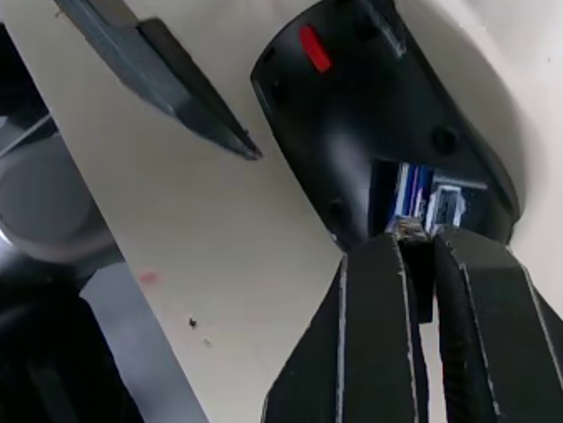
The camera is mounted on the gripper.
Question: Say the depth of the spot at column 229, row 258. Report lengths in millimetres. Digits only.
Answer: 249

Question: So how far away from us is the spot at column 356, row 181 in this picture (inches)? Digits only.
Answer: 8.0

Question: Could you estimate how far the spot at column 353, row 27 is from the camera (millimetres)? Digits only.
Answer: 206

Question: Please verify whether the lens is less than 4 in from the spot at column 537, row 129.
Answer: no

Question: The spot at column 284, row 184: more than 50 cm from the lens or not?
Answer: no

